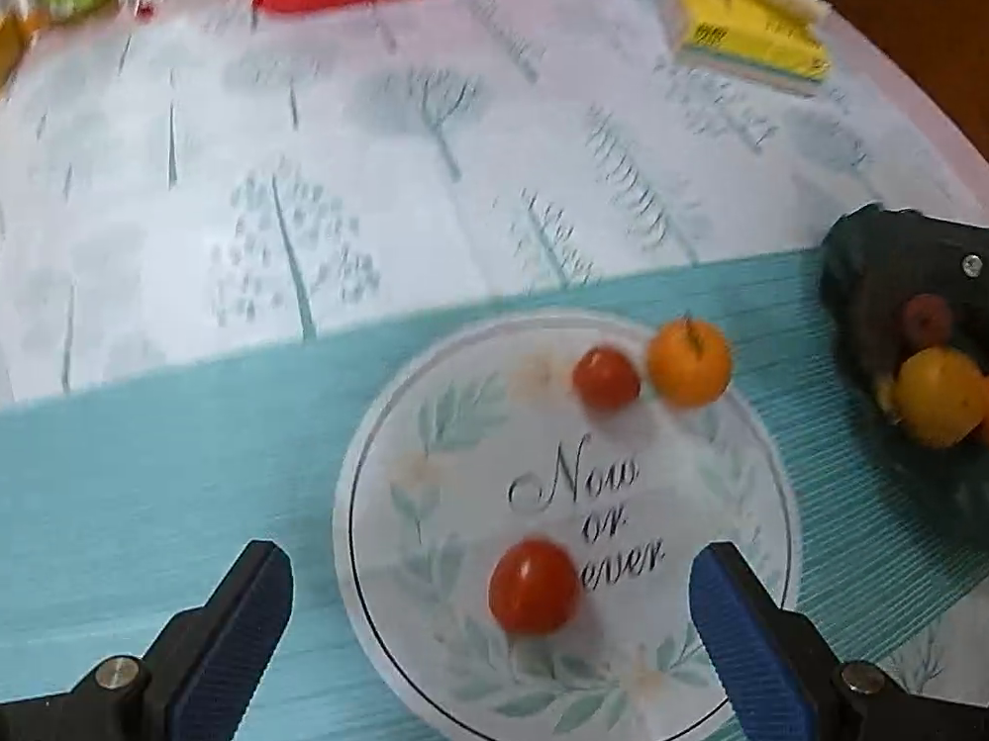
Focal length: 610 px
1. In a per-half count of items, which half's total, right or left, does the tangerine at 688,359 add to?
Right
2. Of two statements, 'the tangerine at 688,359 is left of the centre' and 'the tangerine at 688,359 is right of the centre', which is true, the second or the first?
The second
